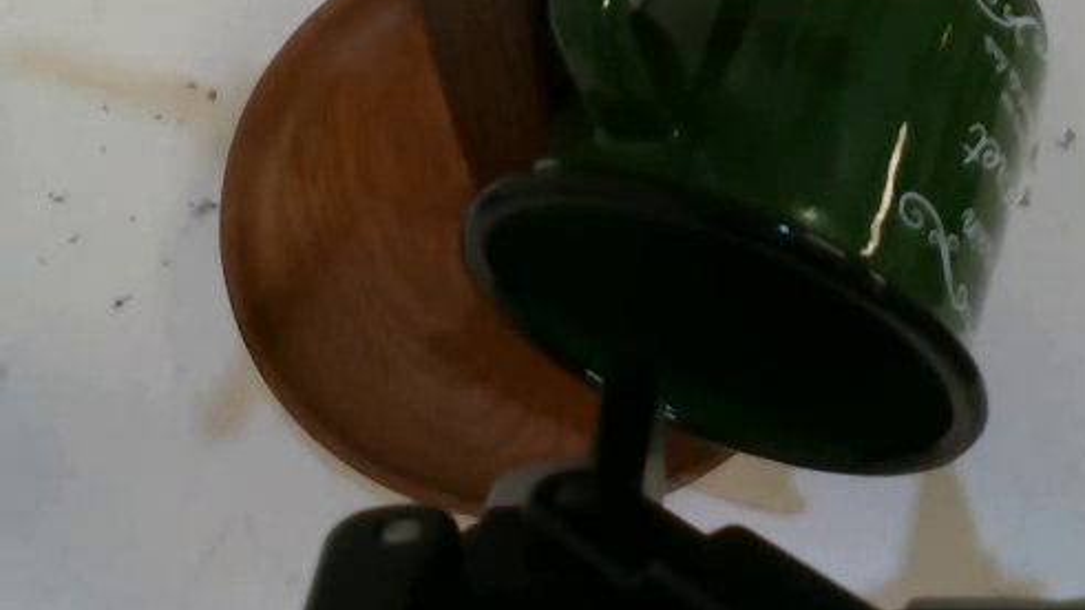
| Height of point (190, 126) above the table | 0 millimeters |
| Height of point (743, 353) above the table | 65 millimeters |
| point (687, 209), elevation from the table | 134 millimeters |
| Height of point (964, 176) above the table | 121 millimeters |
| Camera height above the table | 310 millimeters |
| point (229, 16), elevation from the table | 0 millimeters |
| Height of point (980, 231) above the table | 115 millimeters |
